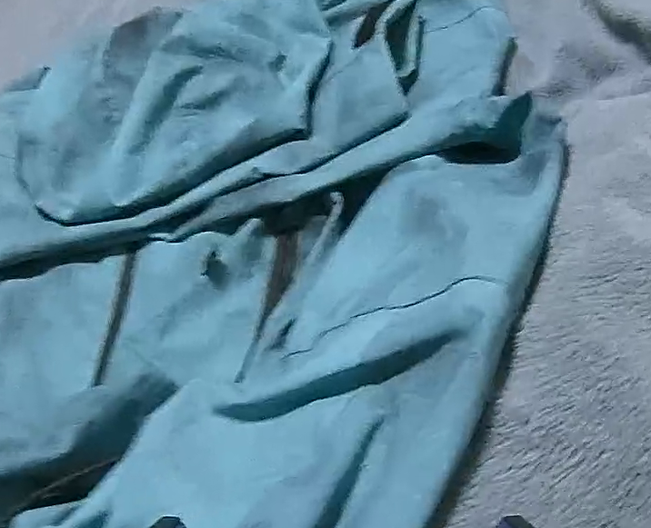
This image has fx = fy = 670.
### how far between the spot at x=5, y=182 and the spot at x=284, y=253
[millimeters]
383

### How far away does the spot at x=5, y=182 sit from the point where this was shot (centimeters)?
65.7

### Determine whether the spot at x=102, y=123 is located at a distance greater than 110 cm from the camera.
nope

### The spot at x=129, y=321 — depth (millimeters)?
458

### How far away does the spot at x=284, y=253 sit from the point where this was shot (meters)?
0.453

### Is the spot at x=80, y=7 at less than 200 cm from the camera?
yep

